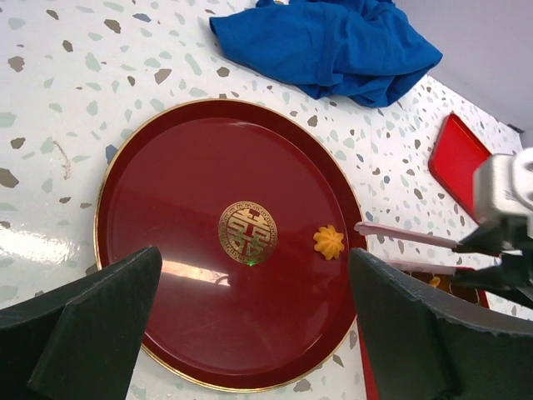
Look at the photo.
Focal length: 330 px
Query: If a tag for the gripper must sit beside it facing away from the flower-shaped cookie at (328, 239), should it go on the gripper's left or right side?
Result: Left
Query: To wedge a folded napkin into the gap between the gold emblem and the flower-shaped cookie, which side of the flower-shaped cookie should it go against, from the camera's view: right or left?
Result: Left
